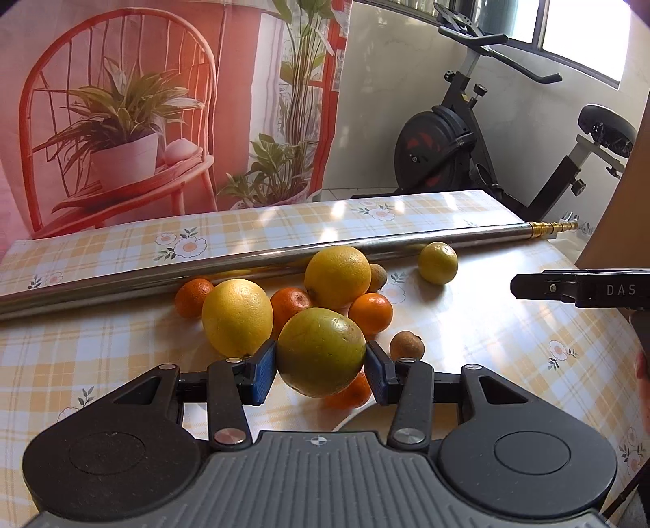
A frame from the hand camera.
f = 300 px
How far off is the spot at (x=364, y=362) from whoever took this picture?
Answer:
13.6 cm
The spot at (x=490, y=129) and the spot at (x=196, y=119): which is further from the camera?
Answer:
the spot at (x=490, y=129)
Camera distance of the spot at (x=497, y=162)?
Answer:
111.5 cm
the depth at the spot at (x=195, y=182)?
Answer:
61.4 cm
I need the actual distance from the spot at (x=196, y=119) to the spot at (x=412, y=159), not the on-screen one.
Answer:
102.7 cm
